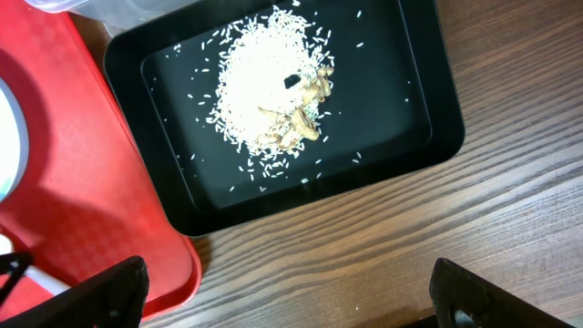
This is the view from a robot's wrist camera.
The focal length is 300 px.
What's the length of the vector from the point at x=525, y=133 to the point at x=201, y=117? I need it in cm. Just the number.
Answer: 30.7
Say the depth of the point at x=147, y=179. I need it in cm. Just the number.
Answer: 30.3
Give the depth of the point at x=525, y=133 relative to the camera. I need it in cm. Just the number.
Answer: 27.4
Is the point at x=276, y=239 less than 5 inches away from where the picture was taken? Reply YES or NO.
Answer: NO
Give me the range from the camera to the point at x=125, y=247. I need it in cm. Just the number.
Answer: 32.0
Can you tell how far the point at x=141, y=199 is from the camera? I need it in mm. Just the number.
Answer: 308
